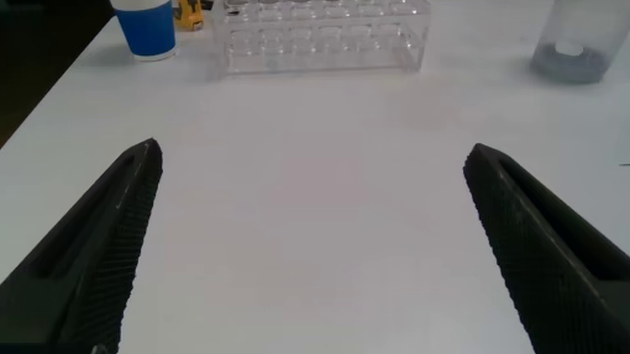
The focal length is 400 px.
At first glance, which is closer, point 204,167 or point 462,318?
point 462,318

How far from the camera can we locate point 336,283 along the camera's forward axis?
0.262 metres

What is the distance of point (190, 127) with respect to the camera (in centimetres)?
38.6

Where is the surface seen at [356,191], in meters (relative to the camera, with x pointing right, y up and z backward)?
(0.032, -0.012, -0.325)

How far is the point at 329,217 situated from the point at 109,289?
0.758 feet

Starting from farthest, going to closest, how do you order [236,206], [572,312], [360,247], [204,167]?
[204,167] → [236,206] → [360,247] → [572,312]

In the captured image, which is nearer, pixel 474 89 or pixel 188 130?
pixel 188 130

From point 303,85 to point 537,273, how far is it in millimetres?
384

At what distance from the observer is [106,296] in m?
0.077

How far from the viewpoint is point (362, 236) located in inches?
11.46

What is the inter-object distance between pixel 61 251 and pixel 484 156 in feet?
0.343

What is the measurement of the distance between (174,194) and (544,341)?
28.2cm

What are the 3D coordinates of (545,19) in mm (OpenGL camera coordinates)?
(326, 225, -594)

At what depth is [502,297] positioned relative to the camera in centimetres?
25.9

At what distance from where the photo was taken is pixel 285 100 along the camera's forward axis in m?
0.423

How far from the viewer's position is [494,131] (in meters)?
0.389

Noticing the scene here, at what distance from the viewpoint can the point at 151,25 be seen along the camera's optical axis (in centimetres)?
46.0

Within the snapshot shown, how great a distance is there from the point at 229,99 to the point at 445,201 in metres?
0.242

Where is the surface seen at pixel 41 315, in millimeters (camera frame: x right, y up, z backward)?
(-45, -23, -62)

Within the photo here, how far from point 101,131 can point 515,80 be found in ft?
1.462

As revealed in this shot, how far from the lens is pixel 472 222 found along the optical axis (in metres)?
0.304

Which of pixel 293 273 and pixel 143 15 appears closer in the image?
pixel 293 273

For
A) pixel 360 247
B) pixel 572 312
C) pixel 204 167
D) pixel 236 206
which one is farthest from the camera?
pixel 204 167
